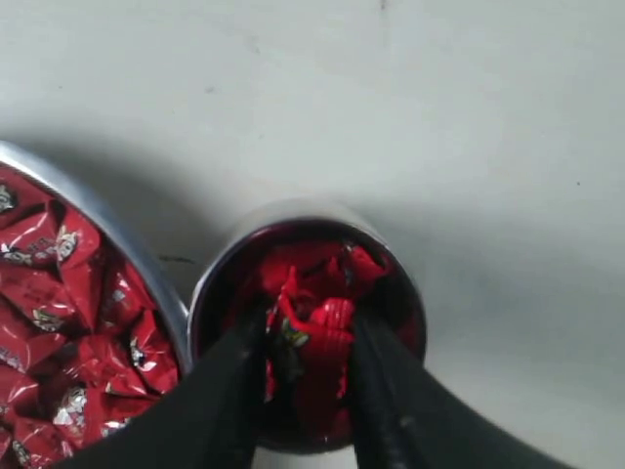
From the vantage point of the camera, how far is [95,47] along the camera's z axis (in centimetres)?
20.2

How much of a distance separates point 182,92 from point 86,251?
0.077 meters

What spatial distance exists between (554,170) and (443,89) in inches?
2.41

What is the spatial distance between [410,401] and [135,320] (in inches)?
5.73

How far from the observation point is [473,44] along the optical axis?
211 mm

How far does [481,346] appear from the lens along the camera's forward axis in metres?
0.218

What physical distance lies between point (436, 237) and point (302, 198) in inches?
2.44

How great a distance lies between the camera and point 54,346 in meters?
0.192

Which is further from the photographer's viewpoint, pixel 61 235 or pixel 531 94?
pixel 531 94

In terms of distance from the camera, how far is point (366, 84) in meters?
0.209

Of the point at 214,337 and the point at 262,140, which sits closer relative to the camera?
the point at 214,337

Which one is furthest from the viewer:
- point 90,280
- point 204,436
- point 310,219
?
point 90,280

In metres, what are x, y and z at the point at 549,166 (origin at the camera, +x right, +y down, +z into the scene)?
(0.106, -0.021, 0.215)

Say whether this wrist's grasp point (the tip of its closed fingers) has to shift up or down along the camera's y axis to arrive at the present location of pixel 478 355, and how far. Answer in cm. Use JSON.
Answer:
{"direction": "down", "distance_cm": 3.1}

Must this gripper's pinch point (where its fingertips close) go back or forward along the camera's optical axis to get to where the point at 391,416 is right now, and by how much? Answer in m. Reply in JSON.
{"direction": "back", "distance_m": 0.045}

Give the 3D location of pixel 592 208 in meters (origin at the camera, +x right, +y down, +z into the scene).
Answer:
(0.126, -0.003, 0.217)

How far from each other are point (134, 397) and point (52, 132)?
11.3cm

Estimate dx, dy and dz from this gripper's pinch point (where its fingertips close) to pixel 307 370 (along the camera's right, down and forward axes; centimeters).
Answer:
(0.0, 0.3, -1.2)

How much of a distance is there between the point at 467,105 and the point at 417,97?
22 mm

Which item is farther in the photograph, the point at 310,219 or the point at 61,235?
the point at 61,235

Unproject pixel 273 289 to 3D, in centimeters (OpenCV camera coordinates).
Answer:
(-1.2, 2.4, 15.0)

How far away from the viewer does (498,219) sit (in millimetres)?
215

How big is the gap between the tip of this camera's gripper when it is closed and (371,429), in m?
0.033

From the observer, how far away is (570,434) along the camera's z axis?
0.222 meters

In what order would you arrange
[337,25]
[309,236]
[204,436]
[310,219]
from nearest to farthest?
[204,436]
[310,219]
[309,236]
[337,25]

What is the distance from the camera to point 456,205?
8.41 inches

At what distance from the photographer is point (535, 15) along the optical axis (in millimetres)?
211
